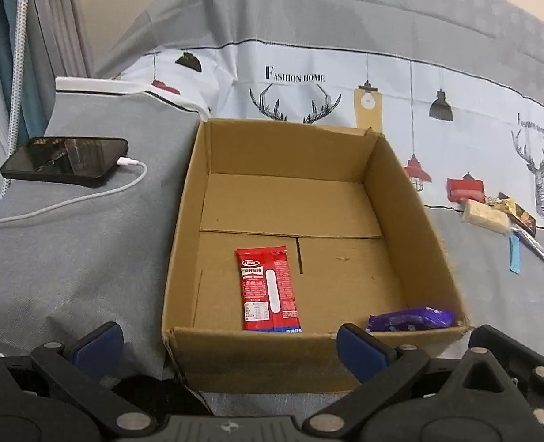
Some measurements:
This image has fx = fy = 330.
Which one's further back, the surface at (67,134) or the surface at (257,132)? the surface at (257,132)
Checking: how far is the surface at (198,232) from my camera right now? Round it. approx. 41 cm
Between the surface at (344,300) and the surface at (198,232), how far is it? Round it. approx. 20 cm
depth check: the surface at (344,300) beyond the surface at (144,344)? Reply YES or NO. YES
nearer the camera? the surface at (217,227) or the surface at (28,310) the surface at (28,310)
